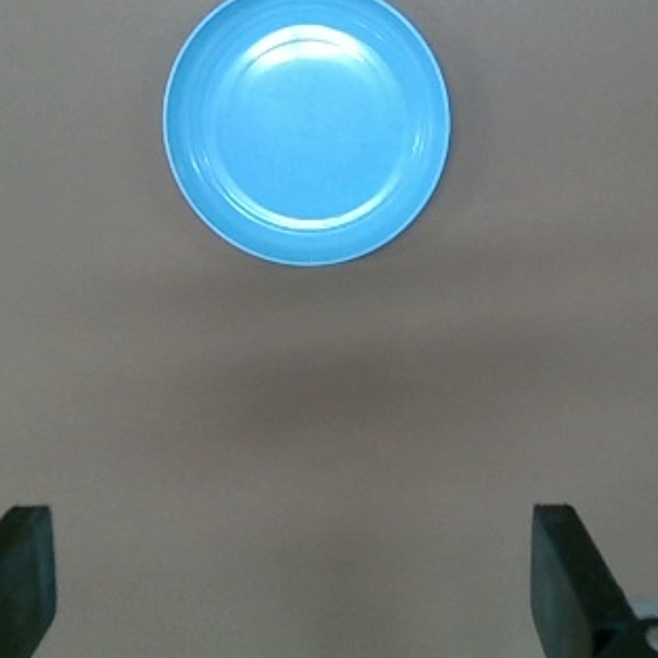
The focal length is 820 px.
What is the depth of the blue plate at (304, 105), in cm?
56.3
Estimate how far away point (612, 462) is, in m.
0.617
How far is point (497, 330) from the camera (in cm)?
60.3
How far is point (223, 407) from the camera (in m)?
0.620
